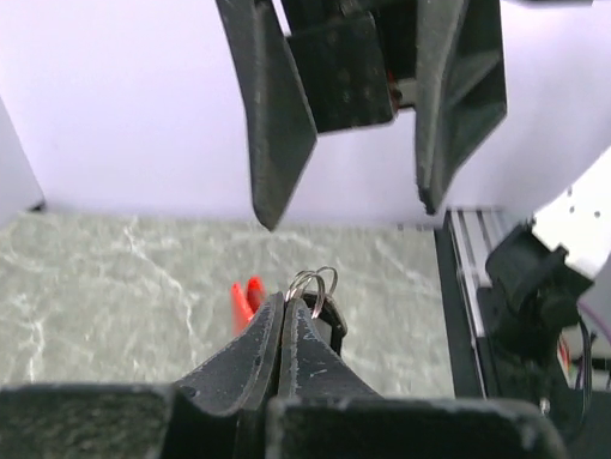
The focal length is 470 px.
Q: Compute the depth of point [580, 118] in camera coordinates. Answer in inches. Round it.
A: around 26 inches
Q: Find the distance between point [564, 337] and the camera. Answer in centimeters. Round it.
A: around 52 centimeters
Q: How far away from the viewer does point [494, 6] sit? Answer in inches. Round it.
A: around 7 inches
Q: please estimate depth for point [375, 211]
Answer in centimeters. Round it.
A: around 78 centimeters
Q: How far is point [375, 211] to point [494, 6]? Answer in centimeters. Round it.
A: around 61 centimeters
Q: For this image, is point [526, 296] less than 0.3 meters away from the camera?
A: nope
